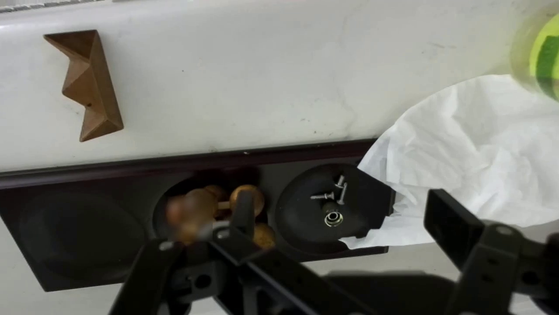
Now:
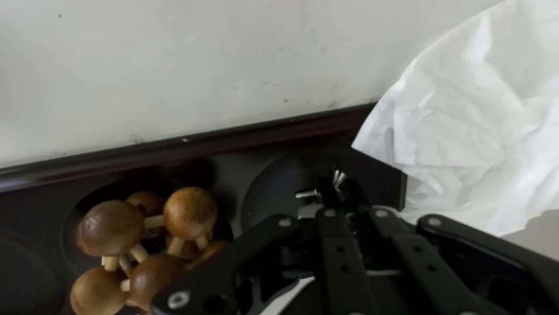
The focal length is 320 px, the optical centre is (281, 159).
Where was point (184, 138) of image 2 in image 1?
[245, 151]
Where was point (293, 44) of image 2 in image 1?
[324, 97]
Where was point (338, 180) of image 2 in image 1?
[346, 189]
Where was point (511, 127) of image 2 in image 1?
[469, 164]
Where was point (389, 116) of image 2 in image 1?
[384, 149]
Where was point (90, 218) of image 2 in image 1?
[188, 198]
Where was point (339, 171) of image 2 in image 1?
[347, 183]
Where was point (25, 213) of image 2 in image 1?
[133, 192]
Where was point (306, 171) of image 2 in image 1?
[324, 181]
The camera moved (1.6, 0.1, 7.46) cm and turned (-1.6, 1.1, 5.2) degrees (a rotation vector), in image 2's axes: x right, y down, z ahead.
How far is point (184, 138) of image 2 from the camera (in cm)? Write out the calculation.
In image 1: (245, 151)
Lens distortion: small
Corrected for the turn = (245, 151) rotated by (1.6, -1.1, -5.2) degrees = (238, 146)
Disparity in x = 238 - 184 = 54 px
Pixels from centre = 238 - 281 = -43 px
Depth = (focal length * move right - pixels from centre * move ahead) / disparity = (320 * 1.6 - (-43) * 7.46) / 54 = (512 - (-320.78)) / 54 = 832.78 / 54 = 15.4 cm
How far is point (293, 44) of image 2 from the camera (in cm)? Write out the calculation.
In image 1: (324, 97)
Lens distortion: small
Corrected for the turn = (324, 97) rotated by (1.6, -1.1, -5.2) degrees = (312, 84)
Disparity in y = 84 - 44 = 40 px
Pixels from centre = 84 - 159 = -75 px
Depth = (focal length * move down - pixels from centre * move ahead) / disparity = (320 * 0.1 - (-75) * 7.46) / 40 = (32 - (-559.5)) / 40 = 591.5 / 40 = 14.8 cm
